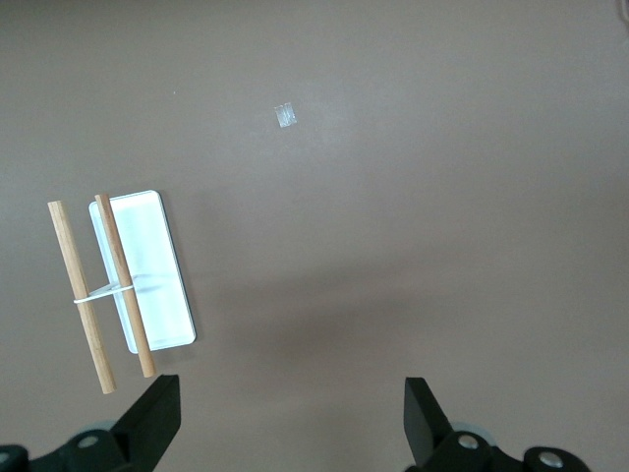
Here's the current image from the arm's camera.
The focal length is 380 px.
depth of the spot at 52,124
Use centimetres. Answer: 54.2 centimetres
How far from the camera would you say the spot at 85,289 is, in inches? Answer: 17.5 inches
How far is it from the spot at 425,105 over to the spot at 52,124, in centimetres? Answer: 53.3 centimetres
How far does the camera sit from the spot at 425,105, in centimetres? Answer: 53.6 centimetres
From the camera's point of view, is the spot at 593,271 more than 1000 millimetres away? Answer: no
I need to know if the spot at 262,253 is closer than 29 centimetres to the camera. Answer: no
